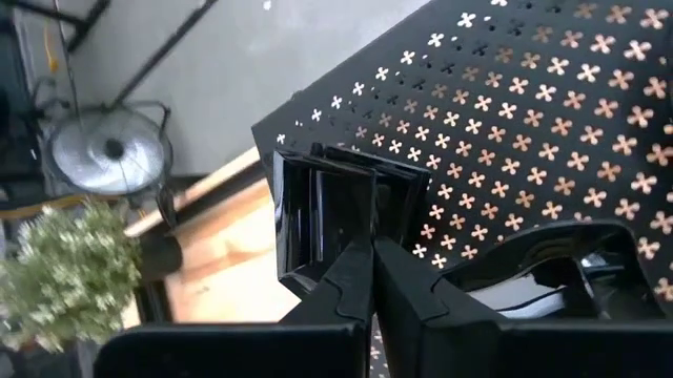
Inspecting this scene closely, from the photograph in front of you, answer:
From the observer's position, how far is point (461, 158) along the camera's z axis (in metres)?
0.165

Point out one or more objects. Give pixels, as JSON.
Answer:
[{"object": "small square black plate", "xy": [342, 210]}]

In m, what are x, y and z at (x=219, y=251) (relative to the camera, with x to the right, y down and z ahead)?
(-0.186, 0.094, 0.509)

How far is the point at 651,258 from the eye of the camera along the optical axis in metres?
0.128

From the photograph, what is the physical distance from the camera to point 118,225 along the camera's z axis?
0.450m

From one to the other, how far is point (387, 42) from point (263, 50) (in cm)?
157.4

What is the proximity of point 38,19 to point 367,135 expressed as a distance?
166.77 inches

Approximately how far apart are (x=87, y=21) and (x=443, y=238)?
332.8 centimetres

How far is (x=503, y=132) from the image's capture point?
6.07 inches

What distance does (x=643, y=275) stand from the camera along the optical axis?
0.122 metres

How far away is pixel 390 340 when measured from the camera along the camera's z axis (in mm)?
81

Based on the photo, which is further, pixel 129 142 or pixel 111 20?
pixel 111 20

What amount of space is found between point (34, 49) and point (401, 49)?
4.298m

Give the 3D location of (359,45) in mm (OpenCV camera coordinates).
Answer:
(59, -551, 1308)

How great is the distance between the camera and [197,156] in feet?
6.237

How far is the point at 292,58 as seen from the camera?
4.907ft

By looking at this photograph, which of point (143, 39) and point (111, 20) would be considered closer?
point (143, 39)

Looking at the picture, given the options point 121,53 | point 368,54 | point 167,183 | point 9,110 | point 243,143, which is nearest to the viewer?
point 368,54
